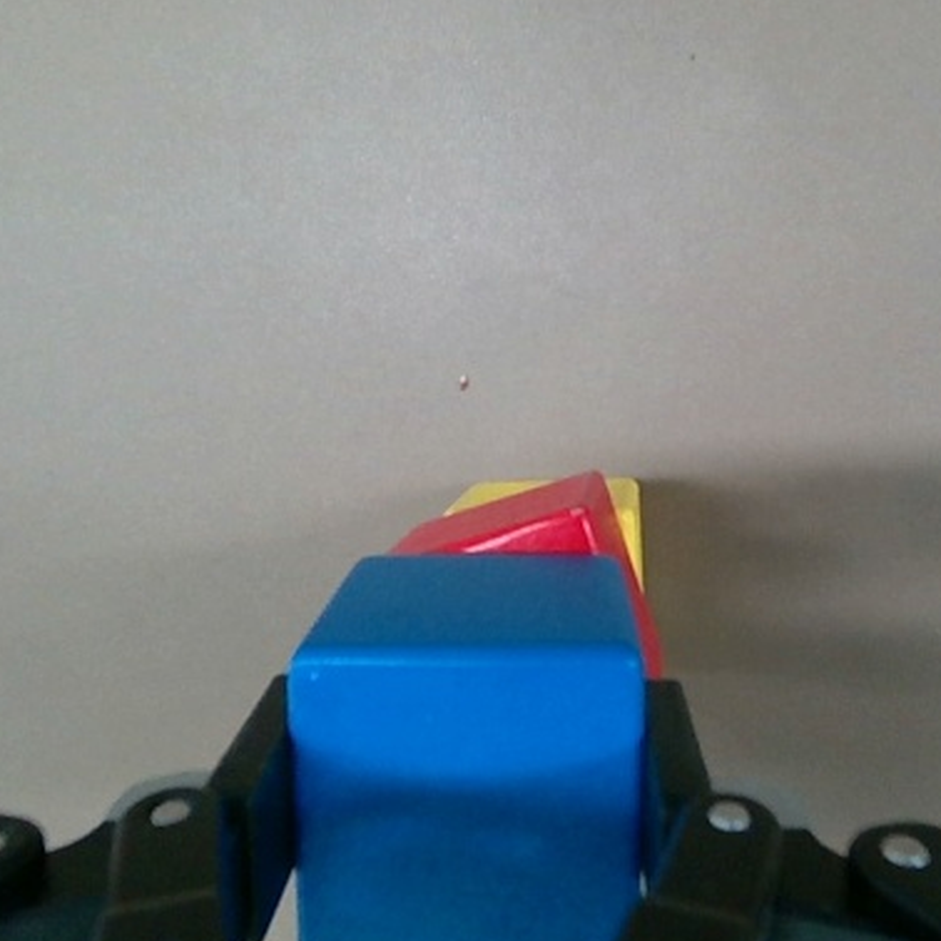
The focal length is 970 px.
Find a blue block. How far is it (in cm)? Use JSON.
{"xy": [466, 695], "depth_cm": 13.1}
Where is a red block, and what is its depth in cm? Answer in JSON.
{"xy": [566, 516], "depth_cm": 18.0}
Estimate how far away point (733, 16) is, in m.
0.272
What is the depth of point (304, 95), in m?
0.286
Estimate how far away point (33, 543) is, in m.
0.304
